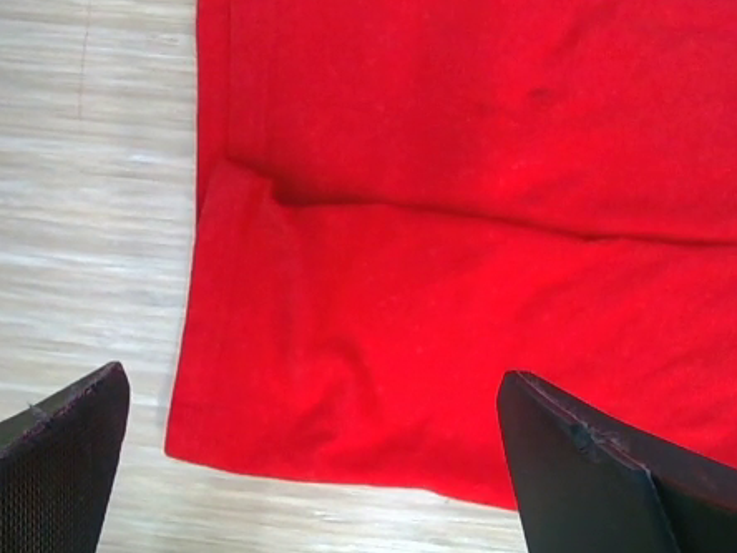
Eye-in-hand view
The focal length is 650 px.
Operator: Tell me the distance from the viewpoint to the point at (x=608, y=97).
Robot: 27.6 centimeters
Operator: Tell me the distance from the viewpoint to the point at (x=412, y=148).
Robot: 28.2 centimeters
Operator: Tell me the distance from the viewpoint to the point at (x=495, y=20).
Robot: 27.1 centimeters
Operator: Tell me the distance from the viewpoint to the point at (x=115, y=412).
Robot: 13.4 centimeters
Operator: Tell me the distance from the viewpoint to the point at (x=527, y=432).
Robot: 13.1 centimeters
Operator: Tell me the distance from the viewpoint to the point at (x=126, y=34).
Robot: 27.5 centimeters
